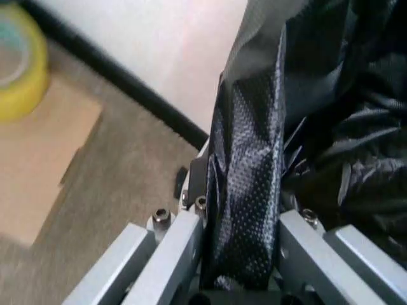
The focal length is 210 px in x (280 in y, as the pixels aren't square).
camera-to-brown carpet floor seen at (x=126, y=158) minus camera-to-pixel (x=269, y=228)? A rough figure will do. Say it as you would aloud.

thirty-three centimetres

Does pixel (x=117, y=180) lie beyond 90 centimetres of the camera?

no

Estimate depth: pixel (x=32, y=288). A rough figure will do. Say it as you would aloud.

twenty-eight centimetres

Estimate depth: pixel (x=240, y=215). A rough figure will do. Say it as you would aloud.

eight centimetres

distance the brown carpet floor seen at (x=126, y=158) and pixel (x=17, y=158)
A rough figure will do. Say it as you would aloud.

seventeen centimetres

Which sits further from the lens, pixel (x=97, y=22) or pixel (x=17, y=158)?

pixel (x=97, y=22)

